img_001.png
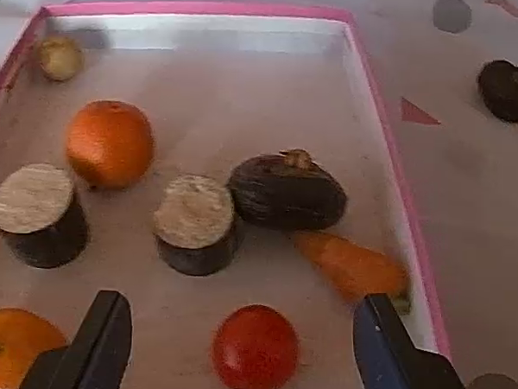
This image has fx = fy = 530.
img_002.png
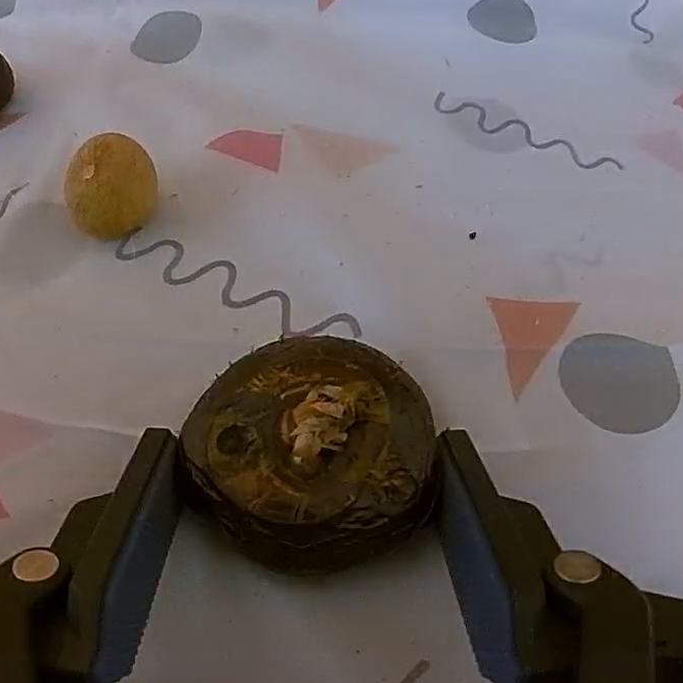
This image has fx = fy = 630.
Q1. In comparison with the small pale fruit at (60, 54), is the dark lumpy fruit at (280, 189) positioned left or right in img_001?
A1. Right.

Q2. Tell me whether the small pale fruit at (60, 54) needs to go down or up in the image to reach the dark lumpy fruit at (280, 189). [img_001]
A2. Down.

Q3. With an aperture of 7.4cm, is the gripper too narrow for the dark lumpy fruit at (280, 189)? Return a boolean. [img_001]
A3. False

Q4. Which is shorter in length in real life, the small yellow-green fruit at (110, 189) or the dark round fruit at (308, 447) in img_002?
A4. The small yellow-green fruit.

